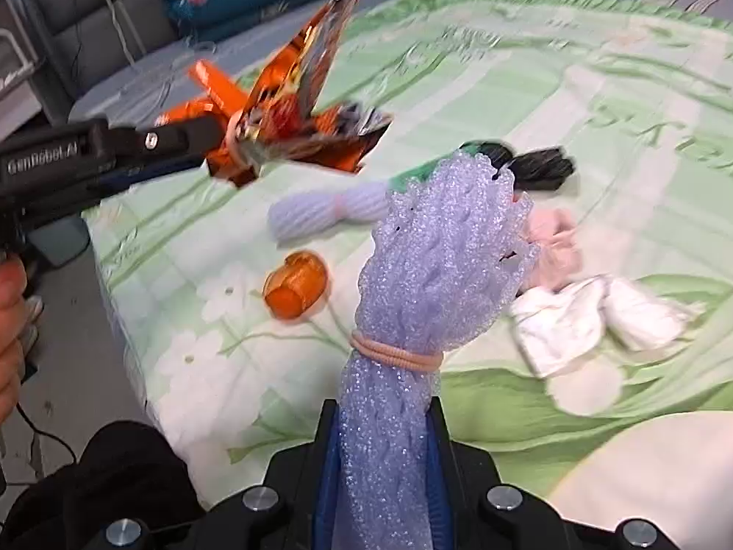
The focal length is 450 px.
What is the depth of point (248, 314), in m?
0.39
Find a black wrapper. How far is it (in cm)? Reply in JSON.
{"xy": [544, 163], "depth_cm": 40.0}
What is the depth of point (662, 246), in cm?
32.7
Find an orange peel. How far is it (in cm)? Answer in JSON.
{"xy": [299, 281], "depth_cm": 36.4}
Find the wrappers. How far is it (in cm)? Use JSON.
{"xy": [292, 113], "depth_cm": 16.2}
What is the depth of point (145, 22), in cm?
147.6
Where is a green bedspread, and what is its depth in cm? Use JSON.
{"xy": [675, 170], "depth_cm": 38.0}
